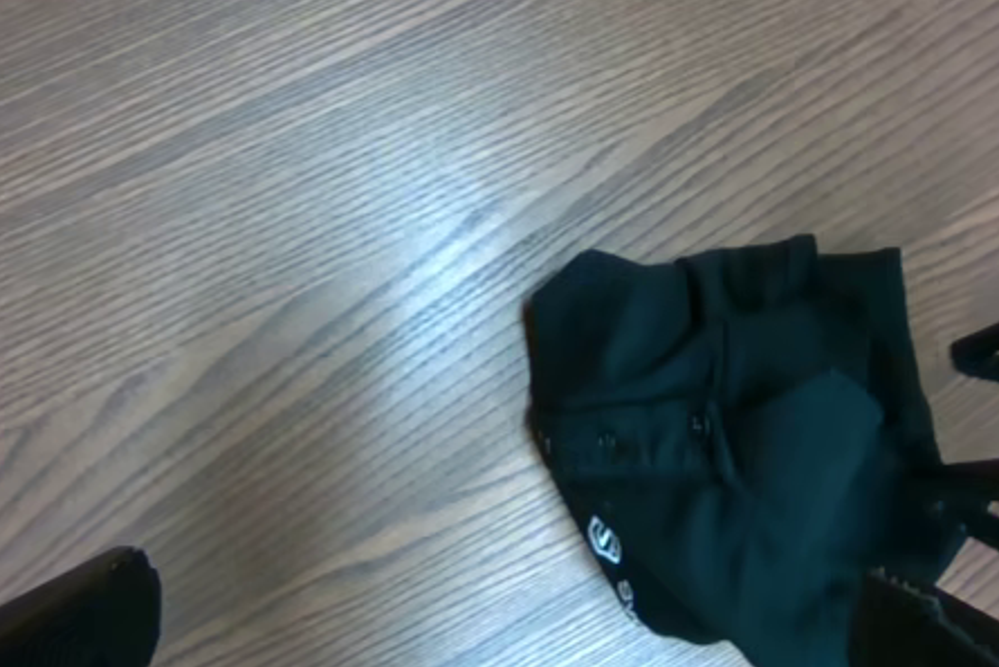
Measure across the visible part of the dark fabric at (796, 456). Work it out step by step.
Physical size ≈ 18.4 cm
Opposite edges: (569, 505), (931, 428)
Apparent size = sqrt((931 - 569)^2 + (505 - 428)^2) = 370 px
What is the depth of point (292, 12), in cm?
35.3
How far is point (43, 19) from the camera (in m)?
0.332
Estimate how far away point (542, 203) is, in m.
0.373
